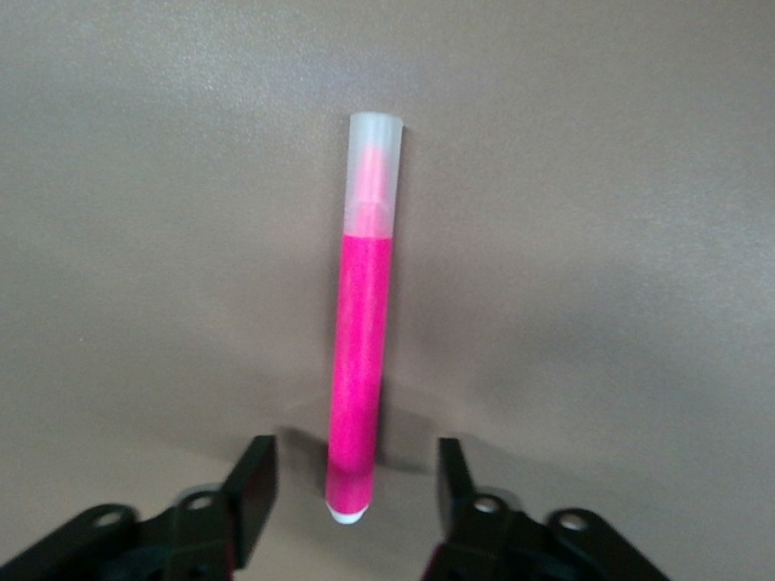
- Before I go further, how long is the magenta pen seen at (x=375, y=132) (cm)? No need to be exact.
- About 13 centimeters.
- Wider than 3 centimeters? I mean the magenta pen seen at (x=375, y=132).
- No
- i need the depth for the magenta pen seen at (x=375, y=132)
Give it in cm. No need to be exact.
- It's roughly 13 centimeters from the lens.
